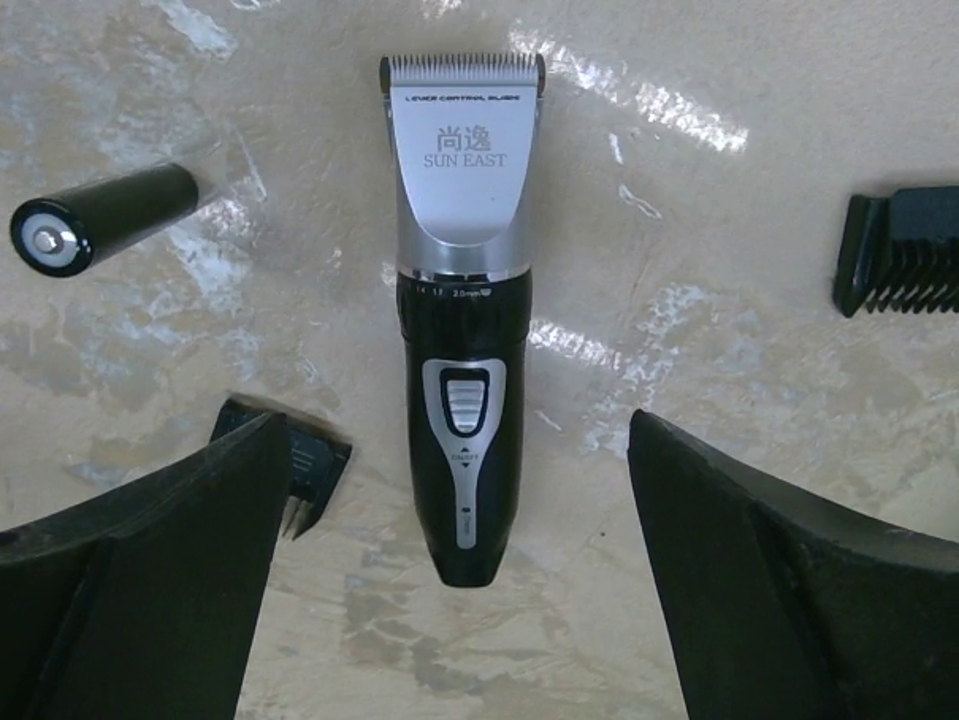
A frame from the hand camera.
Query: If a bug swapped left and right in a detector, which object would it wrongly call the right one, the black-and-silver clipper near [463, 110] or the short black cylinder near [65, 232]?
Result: The short black cylinder.
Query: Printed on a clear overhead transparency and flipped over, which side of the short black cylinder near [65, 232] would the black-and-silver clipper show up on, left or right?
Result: Left.
